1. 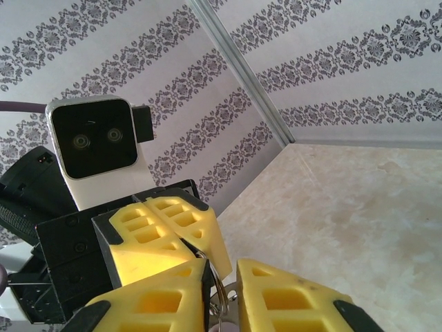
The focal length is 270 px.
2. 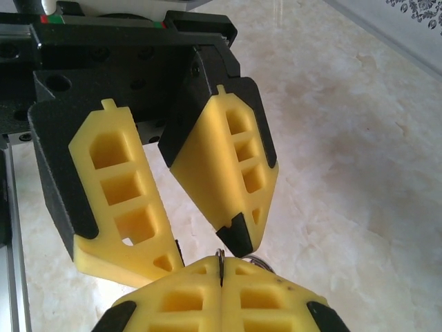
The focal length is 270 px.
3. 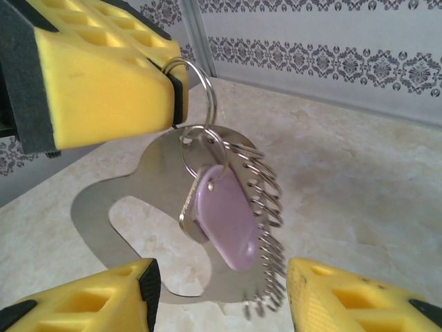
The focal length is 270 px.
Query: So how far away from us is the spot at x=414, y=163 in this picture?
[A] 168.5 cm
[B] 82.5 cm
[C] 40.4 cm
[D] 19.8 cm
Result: C
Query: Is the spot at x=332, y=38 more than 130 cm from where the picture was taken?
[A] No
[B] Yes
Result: A
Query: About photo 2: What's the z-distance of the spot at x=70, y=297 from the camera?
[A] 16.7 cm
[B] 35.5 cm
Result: B
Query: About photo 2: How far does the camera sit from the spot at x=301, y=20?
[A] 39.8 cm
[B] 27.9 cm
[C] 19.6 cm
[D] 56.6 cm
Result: D
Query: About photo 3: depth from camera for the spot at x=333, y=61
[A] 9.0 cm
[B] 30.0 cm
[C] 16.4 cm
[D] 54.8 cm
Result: D
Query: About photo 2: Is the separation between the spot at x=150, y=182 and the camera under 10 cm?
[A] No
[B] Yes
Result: B
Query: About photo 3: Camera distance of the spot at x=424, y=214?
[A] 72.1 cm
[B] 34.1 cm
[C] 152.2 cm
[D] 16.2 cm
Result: B
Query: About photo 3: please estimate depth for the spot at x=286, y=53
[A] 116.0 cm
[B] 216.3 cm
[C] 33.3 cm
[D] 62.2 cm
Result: D
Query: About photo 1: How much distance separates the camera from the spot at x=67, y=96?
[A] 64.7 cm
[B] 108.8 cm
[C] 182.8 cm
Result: A
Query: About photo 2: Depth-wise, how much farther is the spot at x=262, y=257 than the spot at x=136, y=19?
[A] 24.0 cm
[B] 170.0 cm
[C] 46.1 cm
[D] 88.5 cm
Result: A
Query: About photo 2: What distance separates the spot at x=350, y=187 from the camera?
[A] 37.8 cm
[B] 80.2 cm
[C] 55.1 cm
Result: A
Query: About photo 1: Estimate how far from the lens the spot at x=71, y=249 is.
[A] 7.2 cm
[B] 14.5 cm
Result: B
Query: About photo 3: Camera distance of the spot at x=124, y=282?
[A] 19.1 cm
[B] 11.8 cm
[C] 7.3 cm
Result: C
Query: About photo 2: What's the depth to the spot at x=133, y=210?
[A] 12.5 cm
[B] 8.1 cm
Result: B
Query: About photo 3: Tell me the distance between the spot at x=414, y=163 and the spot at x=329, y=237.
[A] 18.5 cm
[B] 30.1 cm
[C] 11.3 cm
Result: A
